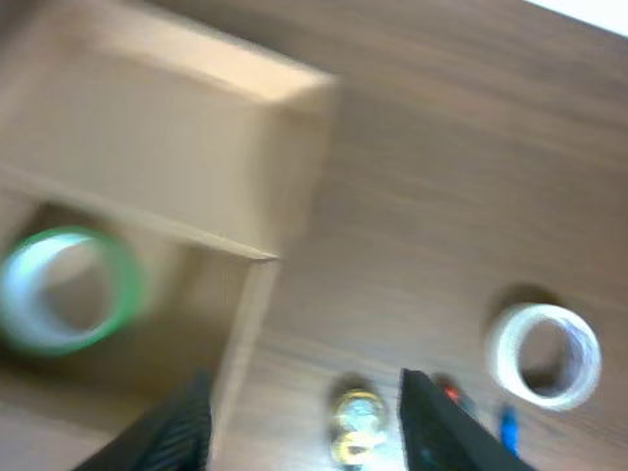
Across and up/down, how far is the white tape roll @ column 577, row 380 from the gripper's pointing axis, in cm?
right 25.0 centimeters, down 21.5 centimeters
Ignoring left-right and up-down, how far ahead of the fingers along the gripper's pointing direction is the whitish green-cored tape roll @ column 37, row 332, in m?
approx. 0.186 meters
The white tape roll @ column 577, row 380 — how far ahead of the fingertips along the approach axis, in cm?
approx. 23.0 centimeters
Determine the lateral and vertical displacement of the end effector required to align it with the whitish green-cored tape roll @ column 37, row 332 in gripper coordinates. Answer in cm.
left 20.6 centimeters, down 13.0 centimeters
